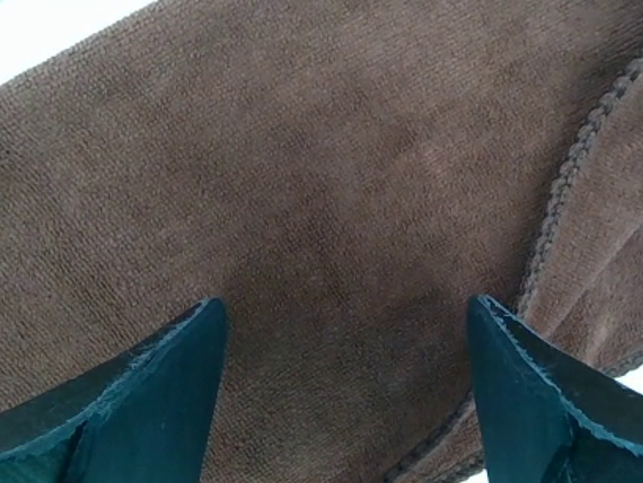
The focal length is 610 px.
the point at (82, 370) depth (m) ... 0.165
the point at (538, 49) depth from viewpoint (m) ... 0.154
shallower of the point at (381, 79) and the point at (323, 469) ... point at (381, 79)
estimated depth of the point at (587, 431) (m) ... 0.070
the point at (389, 81) depth value (m) ... 0.153
the point at (334, 444) observed depth (m) ... 0.177
